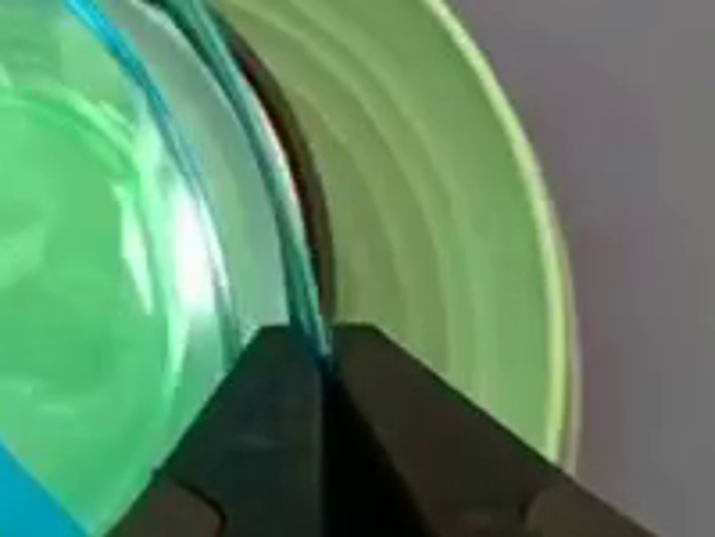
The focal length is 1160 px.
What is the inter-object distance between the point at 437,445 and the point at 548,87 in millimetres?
214

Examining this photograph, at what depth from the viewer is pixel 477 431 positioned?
3.34 inches

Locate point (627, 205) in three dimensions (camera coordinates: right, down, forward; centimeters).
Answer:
(6.0, -1.5, 27.6)

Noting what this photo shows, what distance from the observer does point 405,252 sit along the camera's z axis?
0.848ft

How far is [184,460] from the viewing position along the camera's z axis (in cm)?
7.7

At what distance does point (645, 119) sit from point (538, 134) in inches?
0.96

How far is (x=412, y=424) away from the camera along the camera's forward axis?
0.086 meters

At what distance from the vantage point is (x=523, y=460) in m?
0.081

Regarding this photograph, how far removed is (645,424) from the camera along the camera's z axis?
26.4 centimetres

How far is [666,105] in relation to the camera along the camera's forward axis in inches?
11.05

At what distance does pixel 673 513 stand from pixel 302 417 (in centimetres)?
19.2

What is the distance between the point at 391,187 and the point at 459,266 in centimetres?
2.4

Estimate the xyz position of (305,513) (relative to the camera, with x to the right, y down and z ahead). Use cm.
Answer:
(-0.3, 1.5, 7.1)

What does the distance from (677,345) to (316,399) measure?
19.1cm

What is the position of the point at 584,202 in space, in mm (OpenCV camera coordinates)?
(51, -16, 277)

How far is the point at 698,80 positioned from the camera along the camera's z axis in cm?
28.1

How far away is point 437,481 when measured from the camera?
0.077 m
